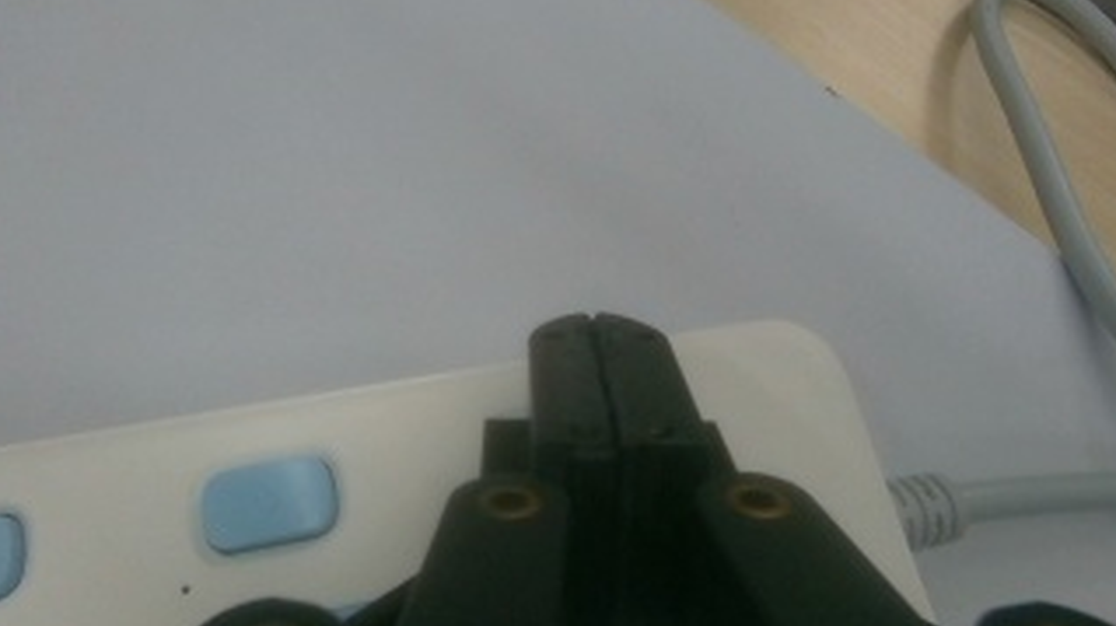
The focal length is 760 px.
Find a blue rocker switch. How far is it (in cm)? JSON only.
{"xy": [271, 501], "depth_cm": 10.6}
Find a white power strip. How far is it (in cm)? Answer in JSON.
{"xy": [124, 582], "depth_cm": 10.2}
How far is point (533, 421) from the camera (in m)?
0.08
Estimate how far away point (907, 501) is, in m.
0.13
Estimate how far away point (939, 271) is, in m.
0.17
